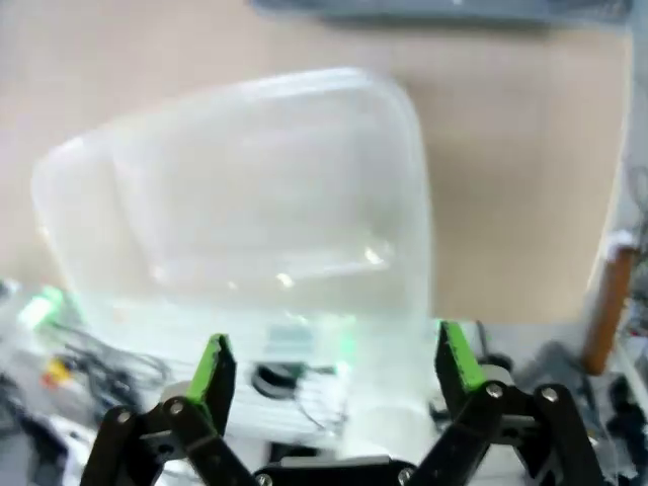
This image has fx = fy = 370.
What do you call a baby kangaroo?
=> A joey
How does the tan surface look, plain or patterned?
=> Mostly plain
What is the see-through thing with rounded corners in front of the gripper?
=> It's a clear plastic container.
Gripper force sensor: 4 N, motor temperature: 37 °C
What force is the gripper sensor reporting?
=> The gripper force sensor reads 4 N.
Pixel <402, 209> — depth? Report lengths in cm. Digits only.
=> 31.8
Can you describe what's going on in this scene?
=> A gripper with black fingers and bright green tips is reaching toward a clear plastic container over a light tan surface. Beyond the edge of the surface there is a clutter of cables and other items, and the picture is rather blurry.
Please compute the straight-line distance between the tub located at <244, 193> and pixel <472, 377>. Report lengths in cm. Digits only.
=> 28.1
